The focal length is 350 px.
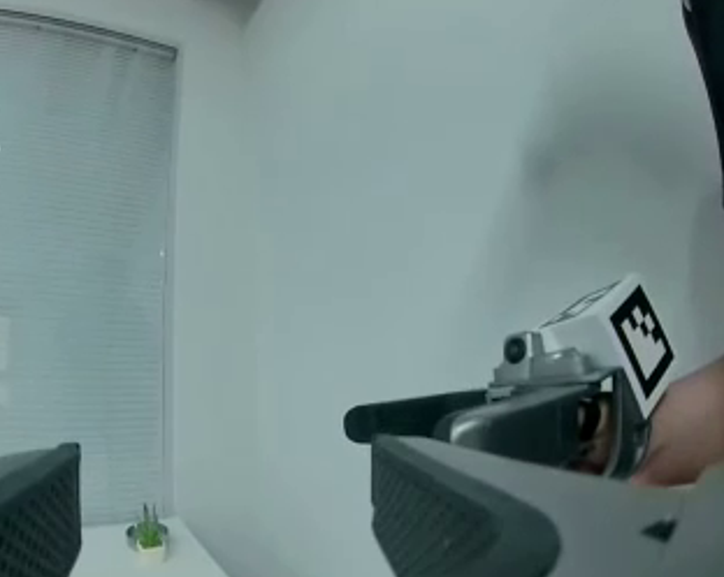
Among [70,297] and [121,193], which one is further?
[121,193]

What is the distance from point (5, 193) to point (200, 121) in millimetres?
698

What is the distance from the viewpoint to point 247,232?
1.106 meters

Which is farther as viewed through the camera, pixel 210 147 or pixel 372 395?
pixel 210 147

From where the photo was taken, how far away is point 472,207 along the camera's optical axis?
64.2 centimetres

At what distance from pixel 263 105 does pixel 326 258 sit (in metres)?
0.703

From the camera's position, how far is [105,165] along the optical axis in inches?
31.78

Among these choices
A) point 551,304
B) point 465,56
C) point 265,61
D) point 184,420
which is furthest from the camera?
point 265,61

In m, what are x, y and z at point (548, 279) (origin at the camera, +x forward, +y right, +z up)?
(0.546, 0.283, 0.012)

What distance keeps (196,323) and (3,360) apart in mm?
541

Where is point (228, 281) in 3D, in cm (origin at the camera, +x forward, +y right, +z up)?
(102.4, -40.4, 2.0)

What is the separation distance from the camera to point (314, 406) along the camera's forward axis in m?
0.852

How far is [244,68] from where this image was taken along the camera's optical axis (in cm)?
125.1

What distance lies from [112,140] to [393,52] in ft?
2.799

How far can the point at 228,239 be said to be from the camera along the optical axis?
3.441ft

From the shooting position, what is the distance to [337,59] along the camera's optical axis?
2.964 feet

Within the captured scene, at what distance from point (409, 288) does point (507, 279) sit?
189 millimetres

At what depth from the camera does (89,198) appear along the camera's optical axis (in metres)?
0.760

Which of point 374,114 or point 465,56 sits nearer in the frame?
point 465,56

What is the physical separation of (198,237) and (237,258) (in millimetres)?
147

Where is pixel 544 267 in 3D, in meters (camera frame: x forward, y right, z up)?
(0.552, 0.279, 0.029)

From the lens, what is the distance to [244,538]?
922 mm

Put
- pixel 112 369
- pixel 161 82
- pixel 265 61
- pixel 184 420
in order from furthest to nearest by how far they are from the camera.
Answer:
pixel 265 61 → pixel 161 82 → pixel 184 420 → pixel 112 369
